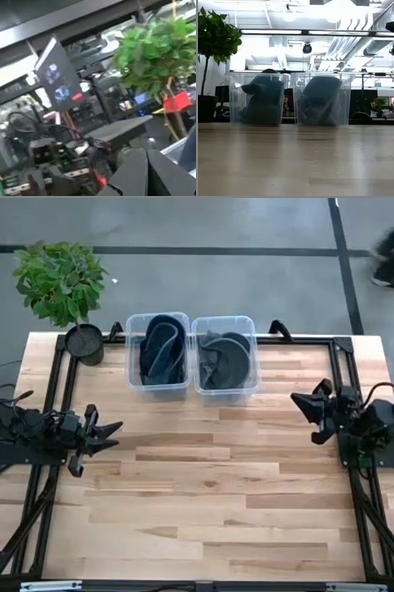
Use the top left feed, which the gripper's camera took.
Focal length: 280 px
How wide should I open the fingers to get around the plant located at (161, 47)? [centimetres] 22.0 centimetres
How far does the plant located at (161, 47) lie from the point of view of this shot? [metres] 0.638 metres
